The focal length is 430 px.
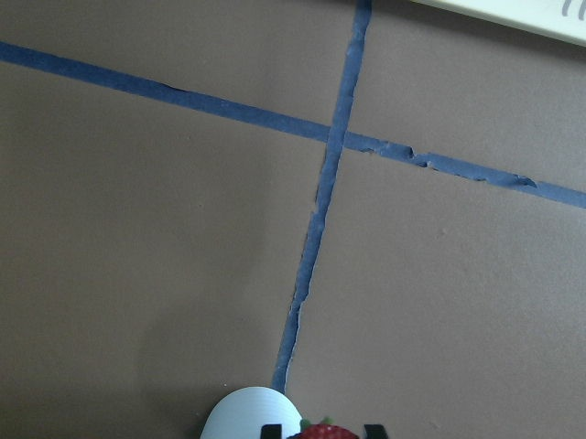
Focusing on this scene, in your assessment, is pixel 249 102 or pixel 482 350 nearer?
pixel 249 102

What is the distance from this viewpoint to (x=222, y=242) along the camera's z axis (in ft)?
0.81

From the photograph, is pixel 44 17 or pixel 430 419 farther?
pixel 430 419

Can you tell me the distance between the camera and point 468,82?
0.26 m

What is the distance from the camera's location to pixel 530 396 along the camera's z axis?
0.28 metres

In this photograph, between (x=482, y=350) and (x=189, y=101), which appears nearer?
(x=189, y=101)

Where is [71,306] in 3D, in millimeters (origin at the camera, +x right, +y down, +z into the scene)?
(-124, 48, 239)

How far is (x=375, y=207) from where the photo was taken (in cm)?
25.9

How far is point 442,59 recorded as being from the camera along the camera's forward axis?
0.26 m

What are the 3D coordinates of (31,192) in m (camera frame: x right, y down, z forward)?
(-0.143, -0.016, 0.232)

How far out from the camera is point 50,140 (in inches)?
9.11

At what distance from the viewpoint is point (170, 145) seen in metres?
0.24

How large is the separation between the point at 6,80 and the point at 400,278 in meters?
0.25

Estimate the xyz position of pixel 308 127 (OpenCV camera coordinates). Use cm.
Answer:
(0.9, -5.6, 25.0)

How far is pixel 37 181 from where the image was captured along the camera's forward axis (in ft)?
0.76

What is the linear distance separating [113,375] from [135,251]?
0.07 meters

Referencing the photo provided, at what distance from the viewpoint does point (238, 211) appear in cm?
24.8

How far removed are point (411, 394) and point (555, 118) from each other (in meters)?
0.20

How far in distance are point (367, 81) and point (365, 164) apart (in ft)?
0.16

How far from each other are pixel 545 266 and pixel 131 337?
0.26 metres

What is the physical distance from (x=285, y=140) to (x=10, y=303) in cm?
17.8
